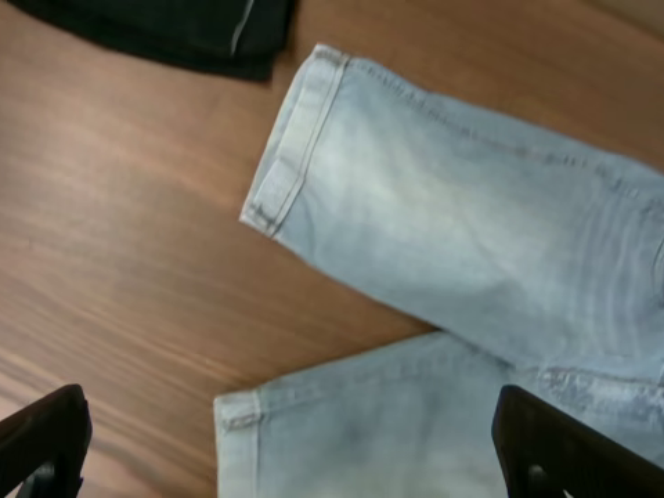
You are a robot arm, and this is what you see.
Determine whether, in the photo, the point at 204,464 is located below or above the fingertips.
below
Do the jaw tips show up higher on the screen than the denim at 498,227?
no
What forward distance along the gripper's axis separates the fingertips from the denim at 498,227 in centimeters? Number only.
35.3
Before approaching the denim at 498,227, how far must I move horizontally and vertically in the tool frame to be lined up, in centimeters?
20.9 right and 10.9 down
